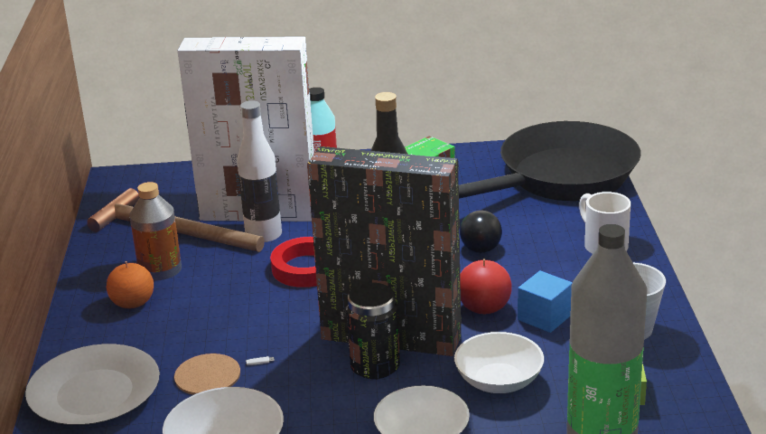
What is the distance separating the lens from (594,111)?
4639 mm

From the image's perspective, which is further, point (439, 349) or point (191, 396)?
point (439, 349)

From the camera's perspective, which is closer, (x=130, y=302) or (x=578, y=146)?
(x=130, y=302)

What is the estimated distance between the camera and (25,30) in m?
2.000

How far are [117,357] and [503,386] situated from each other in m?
0.546

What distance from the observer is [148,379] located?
1788mm

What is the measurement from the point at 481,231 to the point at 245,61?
0.451 metres

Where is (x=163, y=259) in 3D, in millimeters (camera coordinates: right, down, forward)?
(-339, 65, 2019)

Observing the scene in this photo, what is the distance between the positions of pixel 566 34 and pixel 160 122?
5.528ft

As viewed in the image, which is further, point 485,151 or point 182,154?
point 182,154

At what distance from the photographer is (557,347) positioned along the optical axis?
6.019ft

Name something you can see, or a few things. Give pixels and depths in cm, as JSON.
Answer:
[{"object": "bottle", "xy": [155, 233], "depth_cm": 199.5}, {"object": "jar", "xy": [373, 330], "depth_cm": 174.3}]

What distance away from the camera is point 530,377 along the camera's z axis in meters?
1.718

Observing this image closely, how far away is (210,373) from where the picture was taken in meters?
1.811

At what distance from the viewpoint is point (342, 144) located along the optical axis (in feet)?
14.776

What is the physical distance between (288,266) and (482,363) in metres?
0.373

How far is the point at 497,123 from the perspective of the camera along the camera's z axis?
4.592m

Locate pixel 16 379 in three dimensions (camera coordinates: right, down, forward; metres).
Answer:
(-0.493, 0.218, 1.762)
